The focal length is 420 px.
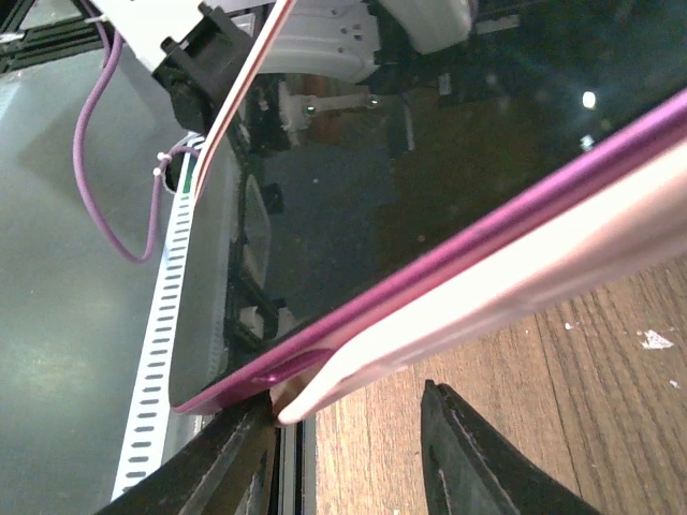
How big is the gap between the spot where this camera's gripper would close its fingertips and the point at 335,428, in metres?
0.245

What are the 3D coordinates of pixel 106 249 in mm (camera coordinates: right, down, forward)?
(-259, -9, 459)

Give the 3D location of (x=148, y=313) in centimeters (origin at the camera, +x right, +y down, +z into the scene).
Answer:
(-18.8, 5.5, 40.6)

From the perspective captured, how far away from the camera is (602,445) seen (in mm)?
278

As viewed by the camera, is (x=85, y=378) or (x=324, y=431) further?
(x=85, y=378)

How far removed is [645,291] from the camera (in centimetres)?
31.9

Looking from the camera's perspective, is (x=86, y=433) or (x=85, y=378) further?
(x=85, y=378)

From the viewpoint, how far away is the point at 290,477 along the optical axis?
1.024 ft

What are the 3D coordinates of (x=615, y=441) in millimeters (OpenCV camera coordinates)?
(183, 123, 277)

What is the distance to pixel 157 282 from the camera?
0.421 meters

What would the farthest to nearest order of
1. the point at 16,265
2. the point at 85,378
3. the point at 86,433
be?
the point at 16,265
the point at 85,378
the point at 86,433

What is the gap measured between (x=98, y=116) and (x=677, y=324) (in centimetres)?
70.1

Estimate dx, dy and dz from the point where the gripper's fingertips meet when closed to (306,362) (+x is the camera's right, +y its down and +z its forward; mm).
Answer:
(-8, -16, -20)

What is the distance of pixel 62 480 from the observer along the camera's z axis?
1.127 ft

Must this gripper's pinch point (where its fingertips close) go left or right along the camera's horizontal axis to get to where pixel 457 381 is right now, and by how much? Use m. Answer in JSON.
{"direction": "right", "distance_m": 0.087}

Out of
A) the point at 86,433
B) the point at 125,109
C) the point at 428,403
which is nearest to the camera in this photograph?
the point at 428,403

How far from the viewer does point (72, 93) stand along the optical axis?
630mm

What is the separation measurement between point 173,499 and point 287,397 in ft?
0.114

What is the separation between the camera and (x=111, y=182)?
0.511 meters

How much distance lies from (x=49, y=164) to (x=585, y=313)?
25.52 inches

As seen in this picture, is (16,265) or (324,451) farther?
(16,265)

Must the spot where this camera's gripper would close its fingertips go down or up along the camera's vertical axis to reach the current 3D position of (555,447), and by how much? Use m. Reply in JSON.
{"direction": "down", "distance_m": 0.096}

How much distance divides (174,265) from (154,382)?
11.8 cm

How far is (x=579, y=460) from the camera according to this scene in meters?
0.276

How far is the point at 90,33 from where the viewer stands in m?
0.707

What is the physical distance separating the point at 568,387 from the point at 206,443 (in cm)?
30.5

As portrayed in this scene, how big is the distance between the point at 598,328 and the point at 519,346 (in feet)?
0.197
